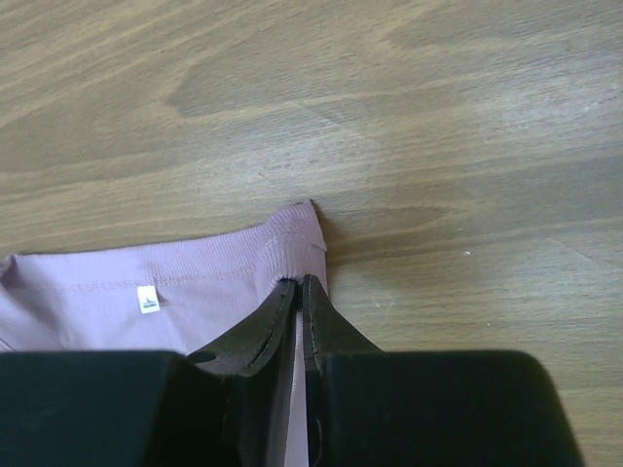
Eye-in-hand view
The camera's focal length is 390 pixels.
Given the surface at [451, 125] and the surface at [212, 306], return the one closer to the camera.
the surface at [451, 125]
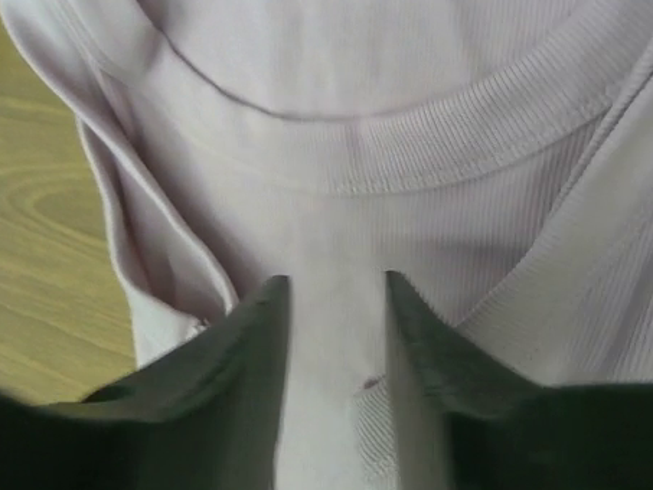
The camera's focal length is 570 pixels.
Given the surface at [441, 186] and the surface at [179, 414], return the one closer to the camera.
the surface at [179, 414]
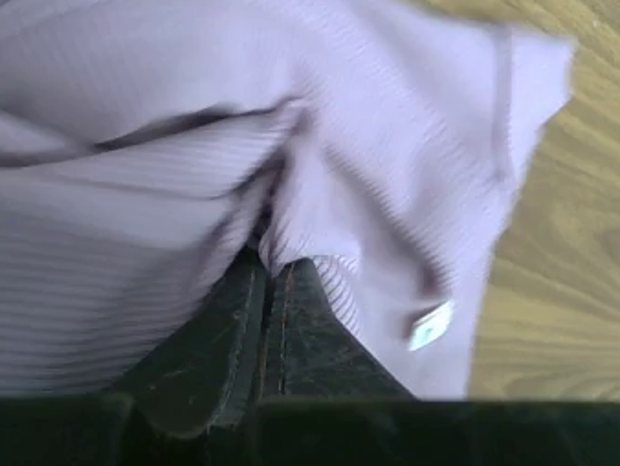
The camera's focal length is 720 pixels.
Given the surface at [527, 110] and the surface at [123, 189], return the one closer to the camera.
the surface at [123, 189]
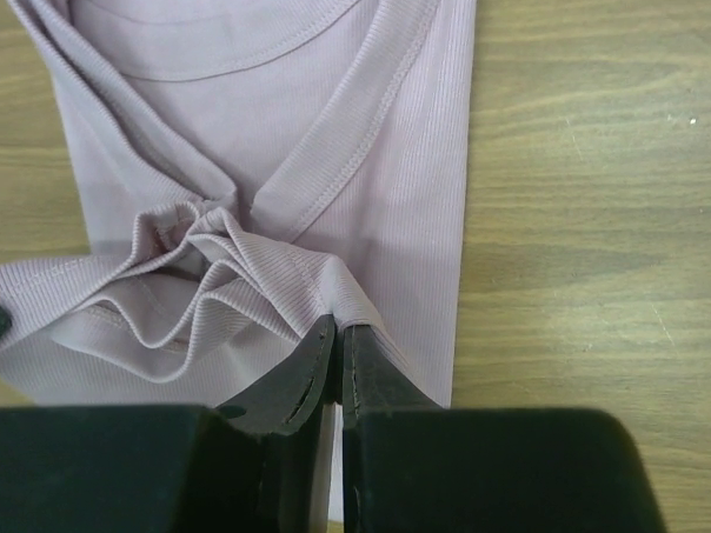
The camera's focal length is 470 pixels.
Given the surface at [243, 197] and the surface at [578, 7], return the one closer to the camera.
the surface at [578, 7]
